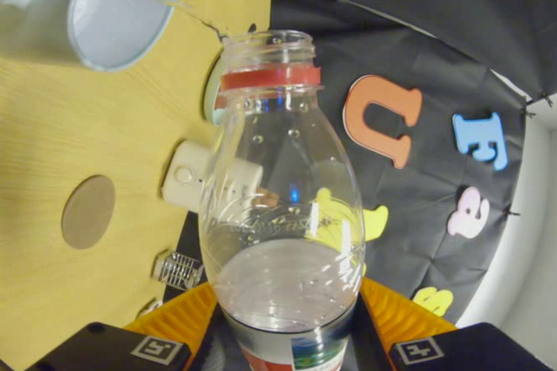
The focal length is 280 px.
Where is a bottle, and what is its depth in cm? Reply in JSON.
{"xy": [282, 209], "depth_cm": 8.6}
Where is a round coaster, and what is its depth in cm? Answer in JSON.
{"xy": [88, 211], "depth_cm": 26.7}
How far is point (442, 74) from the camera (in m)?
1.008
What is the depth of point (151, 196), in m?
0.442
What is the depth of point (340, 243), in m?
0.091
